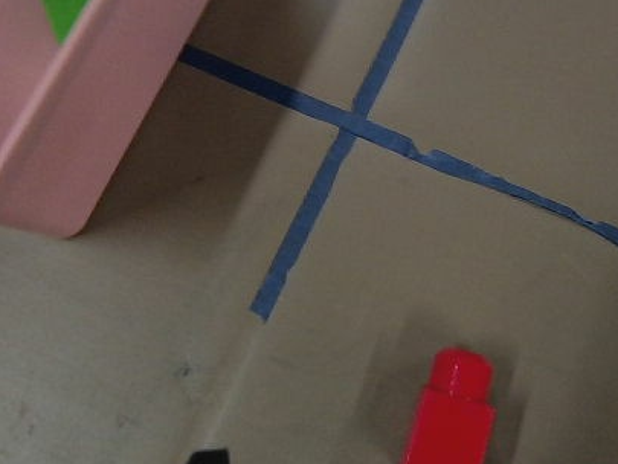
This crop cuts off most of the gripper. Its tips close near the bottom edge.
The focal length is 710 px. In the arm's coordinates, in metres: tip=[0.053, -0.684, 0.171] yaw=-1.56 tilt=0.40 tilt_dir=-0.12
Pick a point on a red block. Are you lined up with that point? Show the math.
Red block: pixel (453, 417)
Where the gripper would land: (405, 442)
Offset right in the image: about 0.019 m
Offset up in the image: about 0.010 m
Image right, in the arm's axes = (cos(yaw), sin(yaw)) = (cos(-1.56), sin(-1.56)) = (0.011, -1.000)
Image up, in the arm's axes = (-sin(yaw), cos(yaw)) = (1.000, 0.011)
Move = offset right * image right + offset up * image up = 0.019 * (0.011, -1.000) + 0.010 * (1.000, 0.011) = (0.010, -0.019) m
Target = tip + move = (0.053, -0.684) + (0.010, -0.019) = (0.063, -0.703) m
Distance to move = sqrt(0.010^2 + (-0.019)^2) = 0.021 m
Lined up (within 0.02 m)? 0.021 >= 0.02, so no
